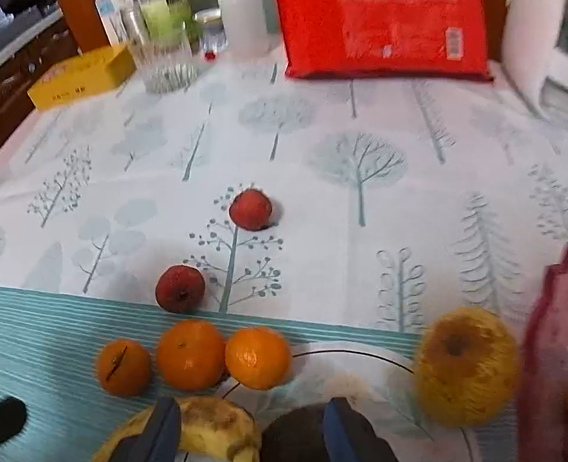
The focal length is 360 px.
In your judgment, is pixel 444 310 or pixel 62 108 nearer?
pixel 444 310

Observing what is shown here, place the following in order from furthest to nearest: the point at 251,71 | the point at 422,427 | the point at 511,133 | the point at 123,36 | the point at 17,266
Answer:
the point at 123,36 → the point at 251,71 → the point at 511,133 → the point at 17,266 → the point at 422,427

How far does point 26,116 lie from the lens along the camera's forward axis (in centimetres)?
117.9

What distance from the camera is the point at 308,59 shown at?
0.406 metres

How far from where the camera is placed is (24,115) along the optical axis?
1.167m

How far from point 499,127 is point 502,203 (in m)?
0.139

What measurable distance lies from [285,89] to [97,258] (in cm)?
29.6

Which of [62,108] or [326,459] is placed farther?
[62,108]

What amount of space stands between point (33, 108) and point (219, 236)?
4.870 feet

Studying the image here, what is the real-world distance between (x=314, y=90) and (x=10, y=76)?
1387mm

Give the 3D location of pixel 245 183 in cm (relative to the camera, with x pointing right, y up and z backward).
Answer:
(-3.5, 4.4, -32.5)

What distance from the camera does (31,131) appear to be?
18.55 inches

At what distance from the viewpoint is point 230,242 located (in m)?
0.285

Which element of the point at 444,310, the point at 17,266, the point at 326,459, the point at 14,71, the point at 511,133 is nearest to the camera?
the point at 326,459

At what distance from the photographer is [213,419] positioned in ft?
0.517

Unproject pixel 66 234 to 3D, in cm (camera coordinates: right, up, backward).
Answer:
(-21.5, 0.6, -31.1)

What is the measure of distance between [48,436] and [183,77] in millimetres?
453

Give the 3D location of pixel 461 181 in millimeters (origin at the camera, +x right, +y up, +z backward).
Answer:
(171, 55, -316)

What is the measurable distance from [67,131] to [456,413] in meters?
0.554

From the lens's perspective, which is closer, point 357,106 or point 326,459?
point 326,459

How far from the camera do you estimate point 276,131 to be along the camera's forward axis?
1.217 feet

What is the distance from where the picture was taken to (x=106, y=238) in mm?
302

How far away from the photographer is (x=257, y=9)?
44.5 centimetres
